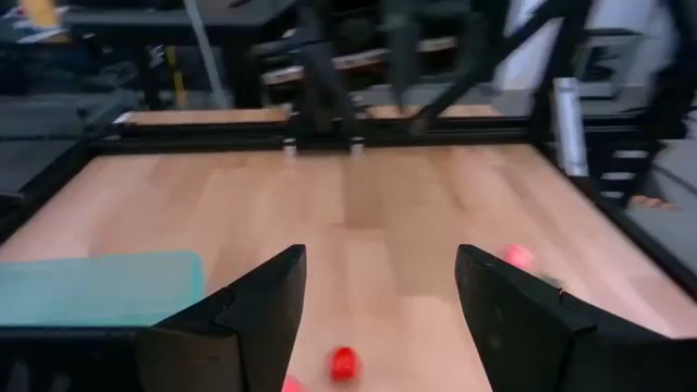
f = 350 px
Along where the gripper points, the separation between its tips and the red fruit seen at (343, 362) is 11.1 cm.
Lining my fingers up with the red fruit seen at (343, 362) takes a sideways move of 1.7 cm left.
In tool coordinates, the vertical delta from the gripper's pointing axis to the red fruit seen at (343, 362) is 15.1 cm down.
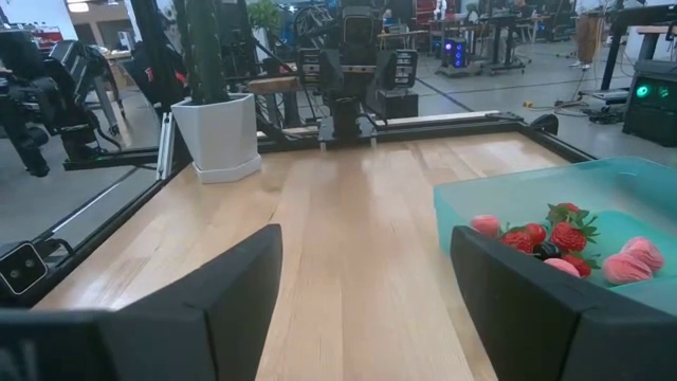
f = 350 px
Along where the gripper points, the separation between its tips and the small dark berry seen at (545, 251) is 16.6 cm.
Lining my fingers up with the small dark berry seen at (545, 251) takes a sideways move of 17.1 cm right.
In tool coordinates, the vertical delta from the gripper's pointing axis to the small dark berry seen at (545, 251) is 10.0 cm down.
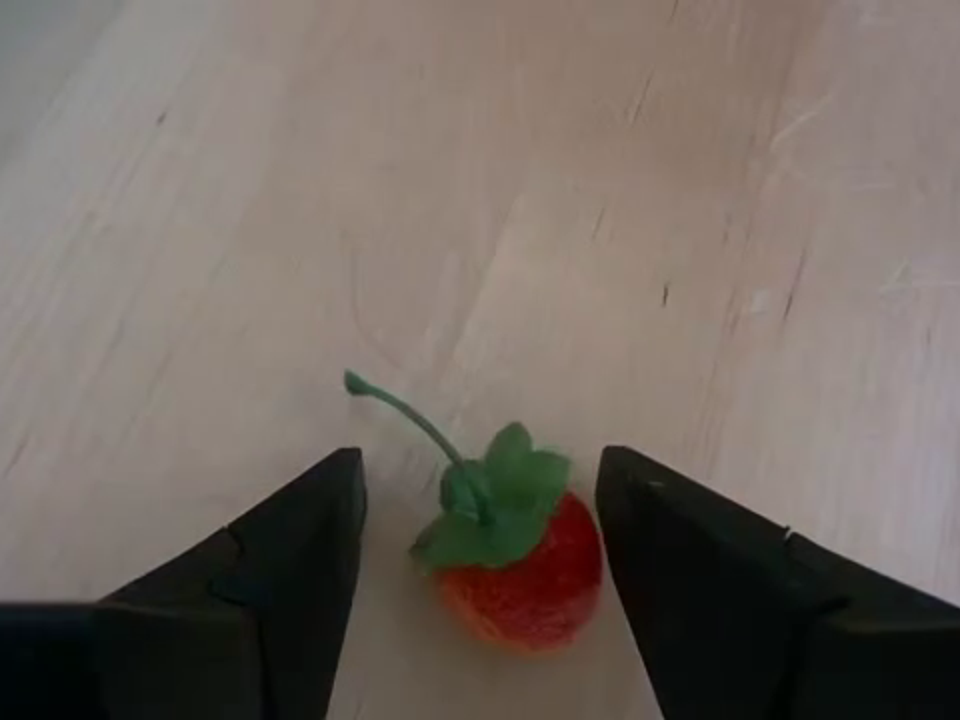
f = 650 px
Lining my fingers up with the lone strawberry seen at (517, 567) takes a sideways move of 0.6 cm right.
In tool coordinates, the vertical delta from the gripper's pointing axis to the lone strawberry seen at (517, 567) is 0.5 cm down.
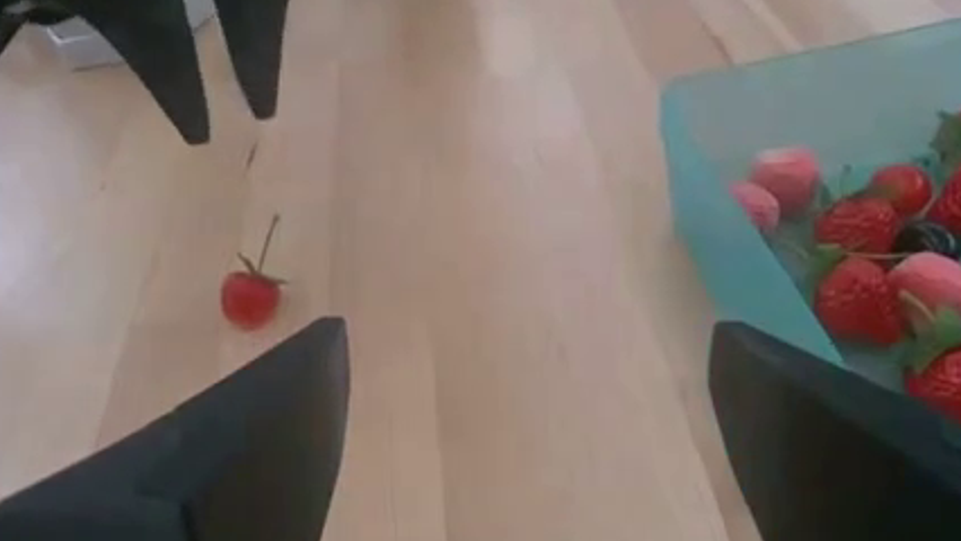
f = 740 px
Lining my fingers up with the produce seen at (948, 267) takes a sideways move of 16.9 cm right.
